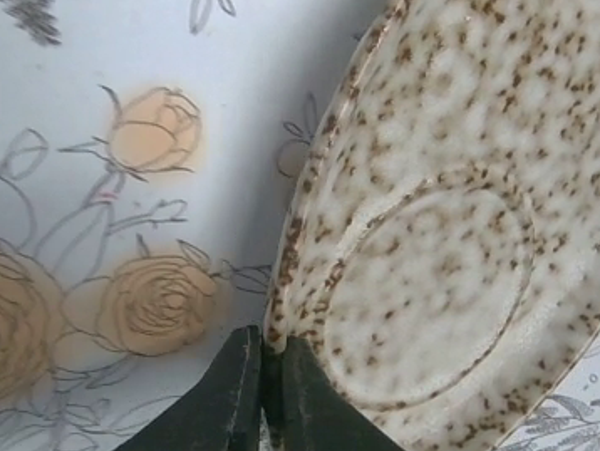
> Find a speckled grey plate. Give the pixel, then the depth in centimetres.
x=508, y=165, 15.9 cm
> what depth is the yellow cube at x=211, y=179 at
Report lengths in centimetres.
There isn't a yellow cube in this view.
